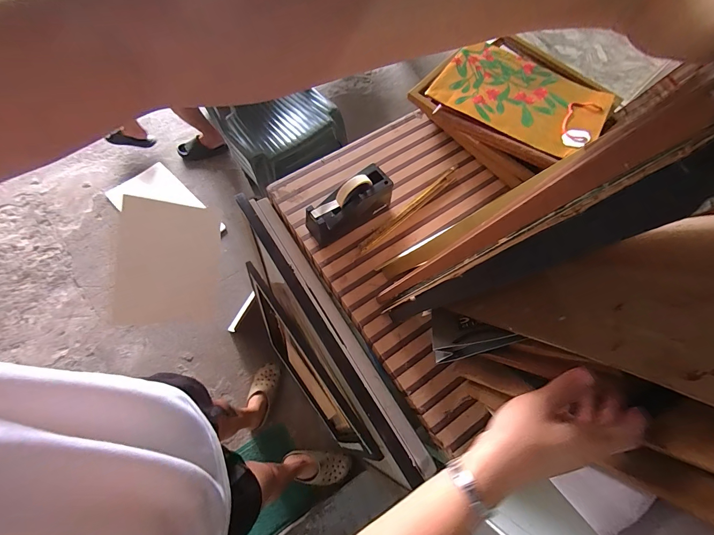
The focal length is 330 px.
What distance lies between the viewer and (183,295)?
1.512m

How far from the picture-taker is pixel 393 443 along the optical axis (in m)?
0.675

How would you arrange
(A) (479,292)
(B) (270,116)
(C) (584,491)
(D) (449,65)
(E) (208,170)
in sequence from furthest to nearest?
(E) (208,170)
(B) (270,116)
(D) (449,65)
(A) (479,292)
(C) (584,491)

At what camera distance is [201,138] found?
5.850 ft

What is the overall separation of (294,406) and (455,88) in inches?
48.68

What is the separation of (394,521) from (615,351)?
289 mm

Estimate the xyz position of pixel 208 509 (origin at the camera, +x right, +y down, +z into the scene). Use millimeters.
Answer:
(-194, 316, 429)

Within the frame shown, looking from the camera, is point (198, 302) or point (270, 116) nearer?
point (270, 116)

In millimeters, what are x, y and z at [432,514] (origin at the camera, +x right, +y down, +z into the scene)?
(62, 205, 271)

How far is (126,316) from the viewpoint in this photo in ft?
4.791

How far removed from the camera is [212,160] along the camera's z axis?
1.804 metres

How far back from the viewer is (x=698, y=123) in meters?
0.112

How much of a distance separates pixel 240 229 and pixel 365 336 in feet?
3.802

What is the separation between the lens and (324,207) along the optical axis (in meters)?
0.705

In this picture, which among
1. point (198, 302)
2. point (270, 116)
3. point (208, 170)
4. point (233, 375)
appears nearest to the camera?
point (270, 116)

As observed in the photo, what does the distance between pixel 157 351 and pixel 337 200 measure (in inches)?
46.36

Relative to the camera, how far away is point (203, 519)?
16.58 inches

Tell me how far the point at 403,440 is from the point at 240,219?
4.649 ft

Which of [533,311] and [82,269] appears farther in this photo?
[82,269]

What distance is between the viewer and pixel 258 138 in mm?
1246

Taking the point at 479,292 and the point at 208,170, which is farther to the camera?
the point at 208,170

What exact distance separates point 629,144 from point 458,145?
0.812m

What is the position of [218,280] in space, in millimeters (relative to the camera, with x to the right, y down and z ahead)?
(-656, 61, 1551)
